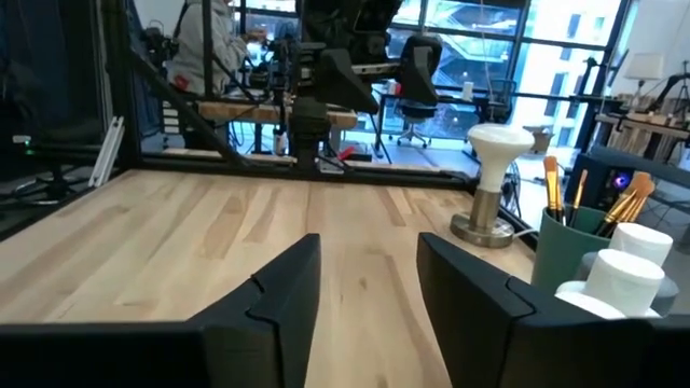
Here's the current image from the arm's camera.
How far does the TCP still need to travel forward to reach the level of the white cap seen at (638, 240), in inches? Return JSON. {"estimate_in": 3.4}
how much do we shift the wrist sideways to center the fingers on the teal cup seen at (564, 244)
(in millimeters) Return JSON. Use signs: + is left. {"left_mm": -193}
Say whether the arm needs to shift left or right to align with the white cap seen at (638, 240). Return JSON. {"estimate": "right"}
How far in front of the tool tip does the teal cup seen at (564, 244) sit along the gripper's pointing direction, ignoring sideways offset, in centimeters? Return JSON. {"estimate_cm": 19.0}
